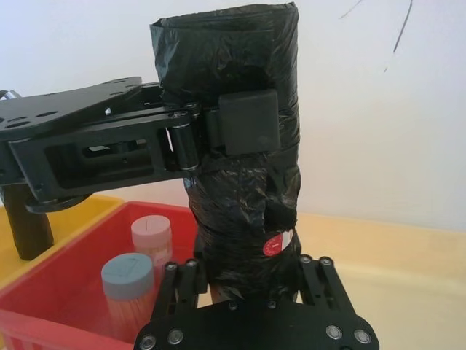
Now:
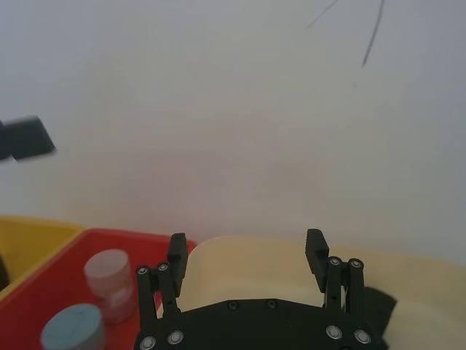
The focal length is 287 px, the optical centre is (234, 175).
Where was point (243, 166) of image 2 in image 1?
hidden
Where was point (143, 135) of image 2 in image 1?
hidden
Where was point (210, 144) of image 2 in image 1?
hidden
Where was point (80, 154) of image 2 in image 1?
hidden
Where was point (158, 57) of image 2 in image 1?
hidden
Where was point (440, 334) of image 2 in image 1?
out of view
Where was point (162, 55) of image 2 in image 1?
hidden
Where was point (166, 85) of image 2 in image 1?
hidden
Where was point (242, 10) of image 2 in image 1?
out of view
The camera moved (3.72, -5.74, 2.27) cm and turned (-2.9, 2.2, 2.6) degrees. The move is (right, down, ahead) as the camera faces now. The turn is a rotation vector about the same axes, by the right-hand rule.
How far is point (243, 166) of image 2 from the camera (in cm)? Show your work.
Match in image 1: hidden, so can't triangulate
Estimated depth ≈ 42.0 cm
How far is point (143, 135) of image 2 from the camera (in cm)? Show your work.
Match in image 1: hidden, so can't triangulate
Estimated depth ≈ 42.8 cm
